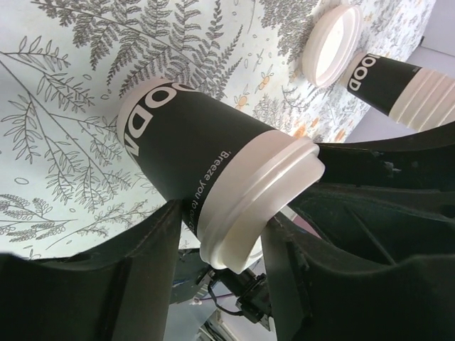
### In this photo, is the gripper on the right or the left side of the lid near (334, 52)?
Left

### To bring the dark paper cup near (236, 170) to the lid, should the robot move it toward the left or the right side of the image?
Right

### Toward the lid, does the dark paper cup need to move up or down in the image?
Up

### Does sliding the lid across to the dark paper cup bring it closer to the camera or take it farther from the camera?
Closer

